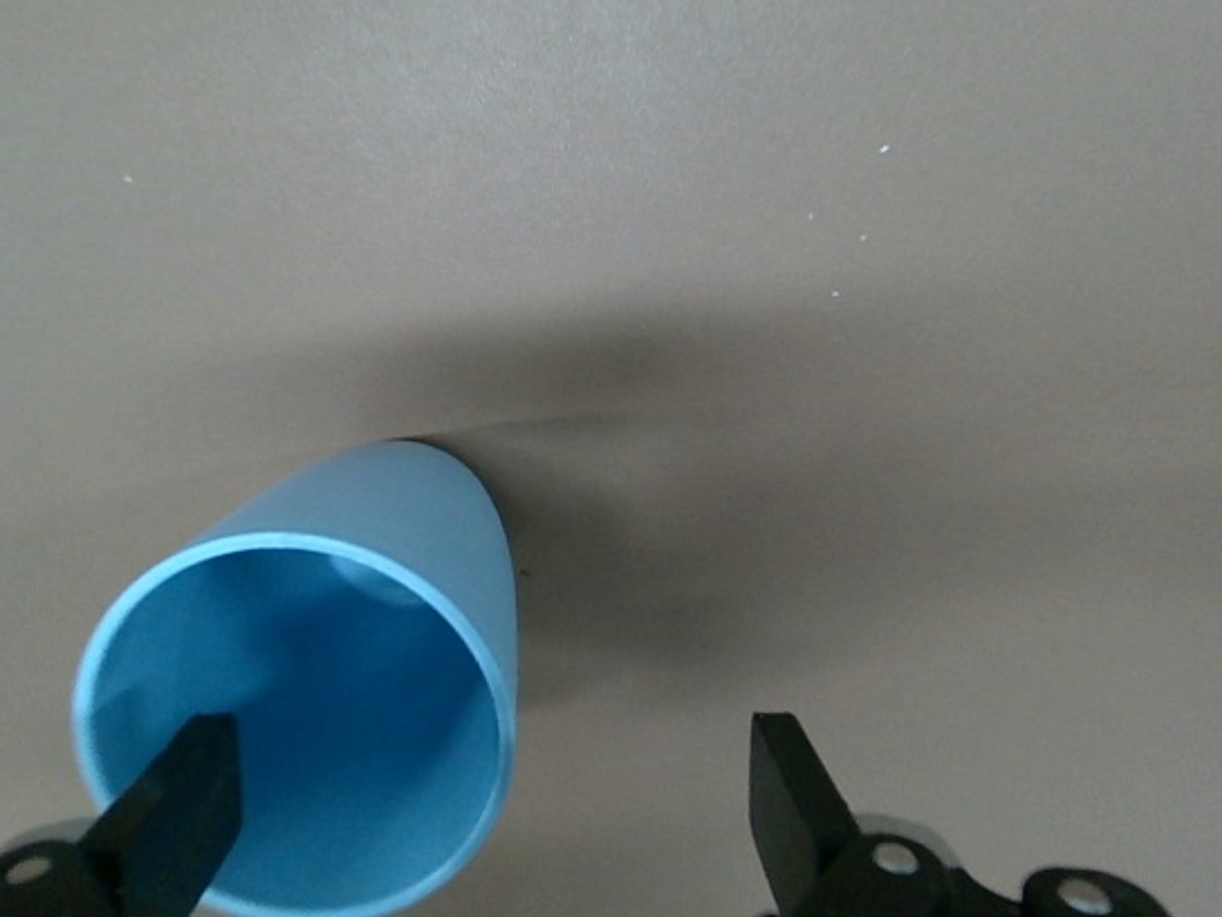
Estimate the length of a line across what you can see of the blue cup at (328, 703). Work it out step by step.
Real size ≈ 7.6 cm
Edge pixels: (212, 530), (448, 879)
Apparent size = √((448 - 212)² + (879 - 530)²) = 421 px
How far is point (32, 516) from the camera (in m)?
0.254
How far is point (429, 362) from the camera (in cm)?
24.0
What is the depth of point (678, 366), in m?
0.239
